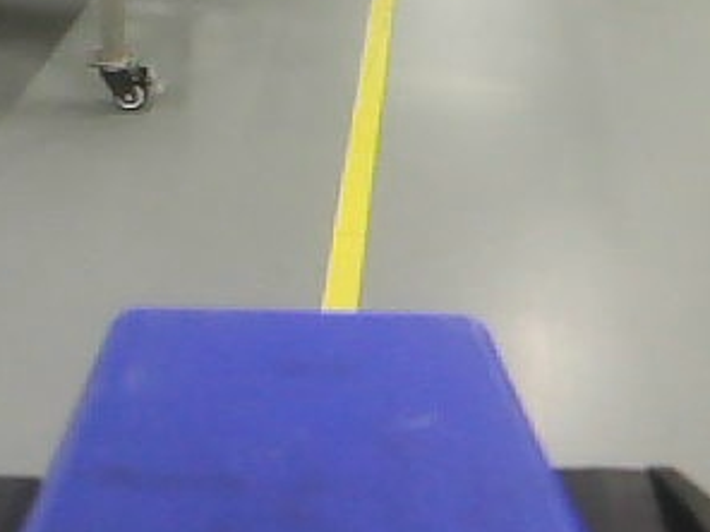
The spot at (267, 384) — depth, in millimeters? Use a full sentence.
In this image, the depth of the spot at (267, 384) is roughly 114 millimeters.
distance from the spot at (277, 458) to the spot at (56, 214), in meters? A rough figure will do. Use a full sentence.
The 3D distance between the spot at (277, 458) and the spot at (56, 214) comes to 1.94 meters.
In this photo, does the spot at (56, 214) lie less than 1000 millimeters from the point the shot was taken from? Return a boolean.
false
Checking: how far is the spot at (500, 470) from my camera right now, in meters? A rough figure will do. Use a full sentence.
Looking through the camera, the spot at (500, 470) is about 0.10 meters away.
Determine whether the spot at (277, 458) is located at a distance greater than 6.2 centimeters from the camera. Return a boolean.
true
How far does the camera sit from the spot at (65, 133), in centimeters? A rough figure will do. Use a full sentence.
The estimated depth of the spot at (65, 133) from the camera is 221 centimeters.
